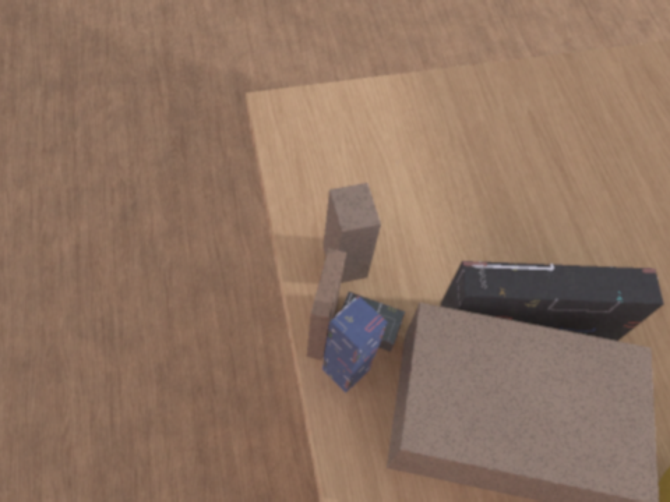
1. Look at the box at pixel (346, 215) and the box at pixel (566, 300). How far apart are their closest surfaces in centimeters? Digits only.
7.9
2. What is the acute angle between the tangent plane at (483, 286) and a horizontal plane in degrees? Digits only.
0
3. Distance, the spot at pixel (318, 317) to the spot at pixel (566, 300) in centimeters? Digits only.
22.1
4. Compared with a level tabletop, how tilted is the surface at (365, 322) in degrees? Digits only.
0
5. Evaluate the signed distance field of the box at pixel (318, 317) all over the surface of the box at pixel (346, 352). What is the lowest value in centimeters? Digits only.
0.6
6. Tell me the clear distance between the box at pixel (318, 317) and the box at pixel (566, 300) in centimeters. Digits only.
10.6
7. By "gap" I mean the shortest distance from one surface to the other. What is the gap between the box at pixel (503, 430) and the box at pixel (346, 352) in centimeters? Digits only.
2.9
